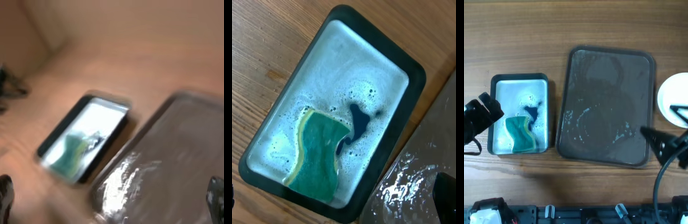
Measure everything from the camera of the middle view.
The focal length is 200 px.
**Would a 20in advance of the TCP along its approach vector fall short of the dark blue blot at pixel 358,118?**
No

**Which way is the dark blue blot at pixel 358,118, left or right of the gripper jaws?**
Right

